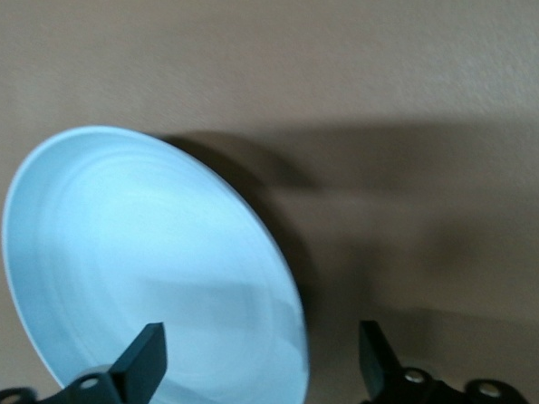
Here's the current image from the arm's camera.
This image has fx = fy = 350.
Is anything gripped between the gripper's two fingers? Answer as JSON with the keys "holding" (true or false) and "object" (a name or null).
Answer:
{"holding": false, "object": null}
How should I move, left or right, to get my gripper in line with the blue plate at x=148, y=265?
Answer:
Left.
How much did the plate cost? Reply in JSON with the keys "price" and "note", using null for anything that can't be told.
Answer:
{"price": null, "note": "The photo doesn't show what the plate cost."}
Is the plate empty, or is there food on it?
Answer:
The plate is empty.
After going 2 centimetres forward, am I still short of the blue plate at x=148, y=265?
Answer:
Yes.
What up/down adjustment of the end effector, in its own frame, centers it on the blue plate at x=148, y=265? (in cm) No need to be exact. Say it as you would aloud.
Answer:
Two centimetres up.
